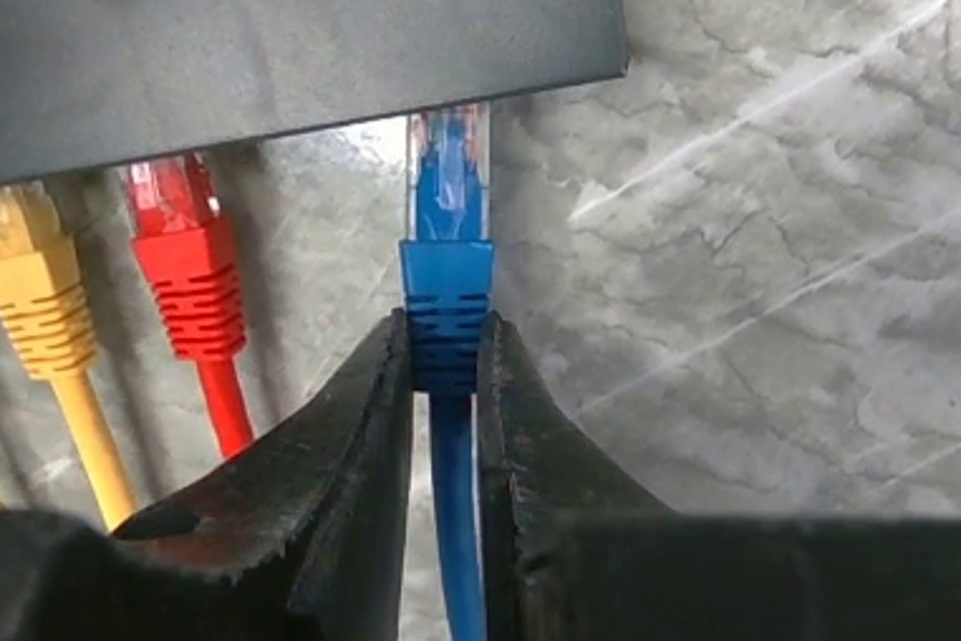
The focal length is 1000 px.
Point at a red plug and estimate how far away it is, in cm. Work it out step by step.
Location: (185, 246)
Opposite edges: (159, 314), (241, 299)
Apparent size = sqrt((241 - 159)^2 + (314 - 299)^2) = 83 px
Actual size ≈ 1.3 cm
Distance = focal length * actual size / apparent size = 1000 * 1.3 / 83 = 15.7 cm
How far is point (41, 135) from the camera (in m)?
0.143
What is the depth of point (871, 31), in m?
0.144
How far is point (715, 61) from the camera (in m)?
0.149
